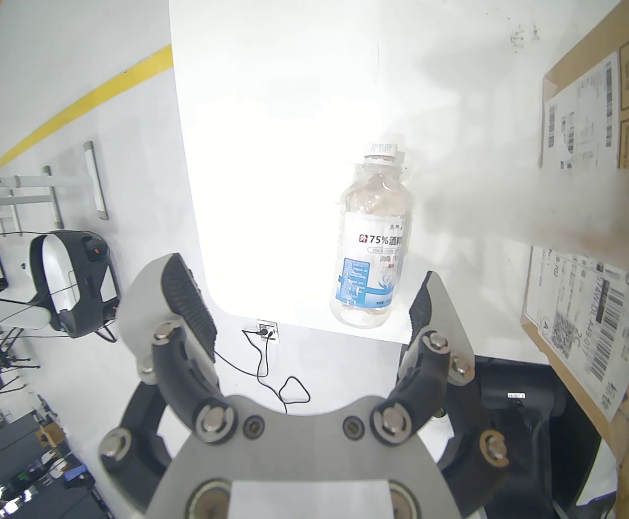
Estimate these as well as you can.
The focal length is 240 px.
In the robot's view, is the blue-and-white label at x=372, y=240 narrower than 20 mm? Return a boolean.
false
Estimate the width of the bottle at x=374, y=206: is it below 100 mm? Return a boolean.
true
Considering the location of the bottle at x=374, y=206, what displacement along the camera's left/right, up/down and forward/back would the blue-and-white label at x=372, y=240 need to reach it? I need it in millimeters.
right by 1, up by 30 and back by 6
